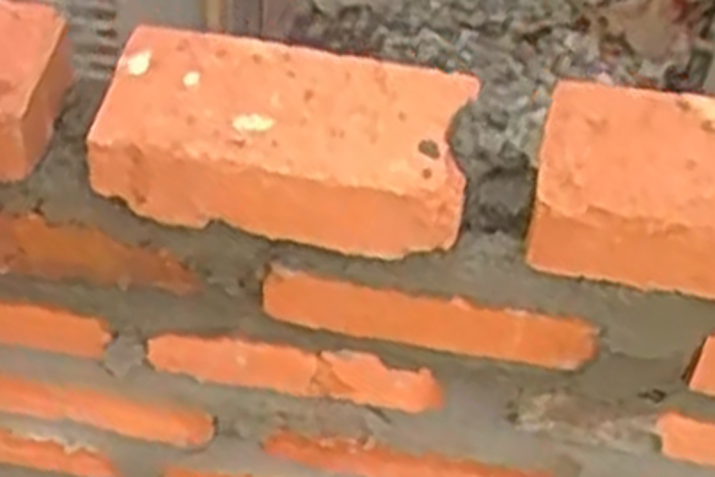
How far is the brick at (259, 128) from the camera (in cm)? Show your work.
Edge pixels: (92, 123), (465, 184)
Actual size ~ 16.4 cm
Size in pixels = sqrt((465 - 92)**2 + (184 - 123)**2) = 378 px
Focal length ~ 1360 px
Depth = focal length * actual size / size in pixels = 1360 * 16.4 / 378 = 59.0 cm
